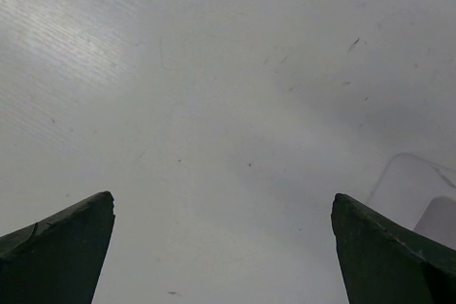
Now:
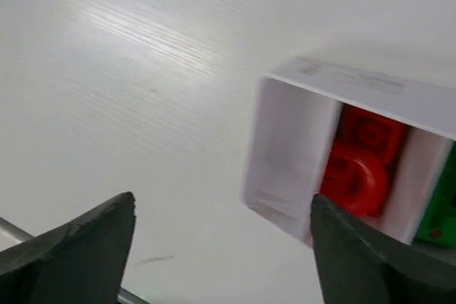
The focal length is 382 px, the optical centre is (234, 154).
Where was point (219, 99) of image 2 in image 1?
[321, 180]
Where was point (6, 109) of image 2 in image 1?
[37, 160]
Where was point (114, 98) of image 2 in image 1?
[200, 166]
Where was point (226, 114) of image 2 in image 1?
[324, 194]
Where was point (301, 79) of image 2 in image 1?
out of view
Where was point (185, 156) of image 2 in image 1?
[267, 229]
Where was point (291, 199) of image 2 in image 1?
hidden
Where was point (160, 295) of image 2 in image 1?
out of view
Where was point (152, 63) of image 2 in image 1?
[259, 139]
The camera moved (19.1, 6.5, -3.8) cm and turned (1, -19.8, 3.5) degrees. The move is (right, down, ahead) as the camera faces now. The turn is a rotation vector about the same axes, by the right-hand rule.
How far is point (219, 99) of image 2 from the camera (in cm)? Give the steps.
Same point in image 1: (321, 180)
Lens distortion: small
Without the rotation = (321, 180) rotated by (-1, 19.8, -3.5) degrees = (481, 181)
Disparity in x = 481 − 219 = 262 px
Pixels from centre = 481 − 234 = 247 px
Depth = (focal length × move right − pixels from centre × move ahead) / disparity = (382 × 19.1 − 247 × (-3.8)) / 262 = (7296.2 − (-938.6)) / 262 = 8234.8 / 262 = 31.4 cm
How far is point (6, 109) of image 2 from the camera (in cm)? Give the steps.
Same point in image 1: (37, 160)
Lens distortion: small
Without the rotation = (37, 160) rotated by (-1, 19.8, -3.5) degrees = (185, 173)
Disparity in x = 185 − 6 = 179 px
Pixels from centre = 185 − 234 = -49 px
Depth = (focal length × move right − pixels from centre × move ahead) / disparity = (382 × 19.1 − (-49) × (-3.8)) / 179 = (7296.2 − 186.2) / 179 = 7110 / 179 = 39.7 cm
